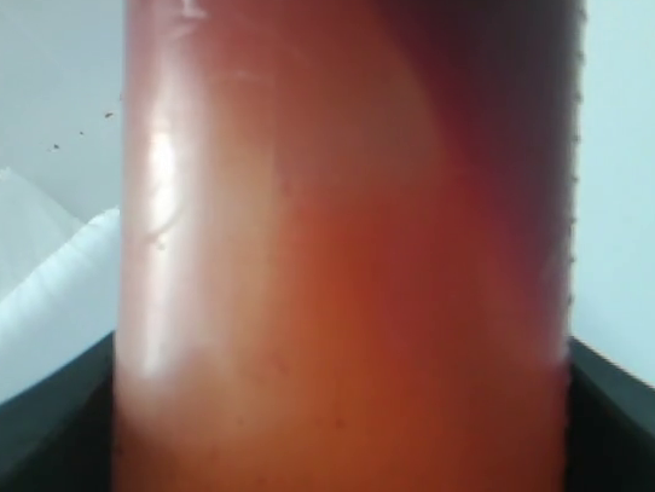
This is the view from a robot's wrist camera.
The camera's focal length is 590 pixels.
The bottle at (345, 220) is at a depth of 72 mm.
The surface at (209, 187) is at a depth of 74 mm.
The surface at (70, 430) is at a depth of 78 mm.
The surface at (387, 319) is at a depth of 73 mm.
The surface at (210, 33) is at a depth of 72 mm.
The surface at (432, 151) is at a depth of 73 mm.
